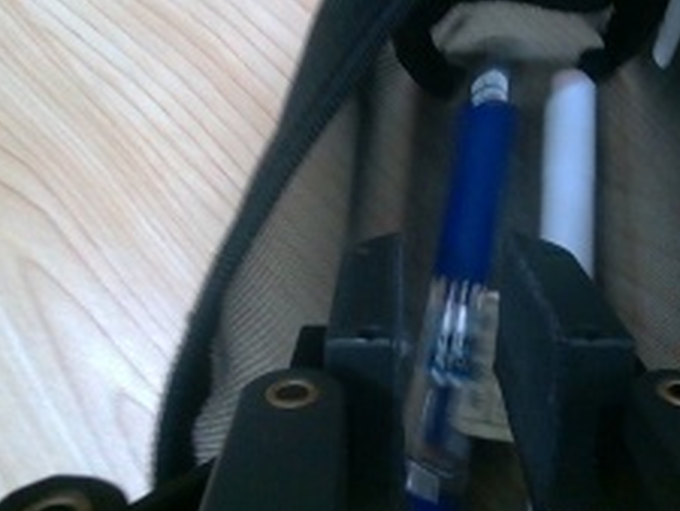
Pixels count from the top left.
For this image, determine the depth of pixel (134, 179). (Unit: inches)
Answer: 7.5
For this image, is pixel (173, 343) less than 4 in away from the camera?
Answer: no
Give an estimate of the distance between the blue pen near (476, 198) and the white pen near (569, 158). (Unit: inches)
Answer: 1.0
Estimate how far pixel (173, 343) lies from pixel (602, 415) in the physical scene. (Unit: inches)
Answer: 4.9
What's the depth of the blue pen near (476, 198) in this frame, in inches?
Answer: 5.9
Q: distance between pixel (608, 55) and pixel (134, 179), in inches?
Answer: 5.2
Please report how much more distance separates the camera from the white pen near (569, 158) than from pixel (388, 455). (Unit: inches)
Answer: 3.0
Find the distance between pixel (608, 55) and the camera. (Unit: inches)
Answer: 6.4
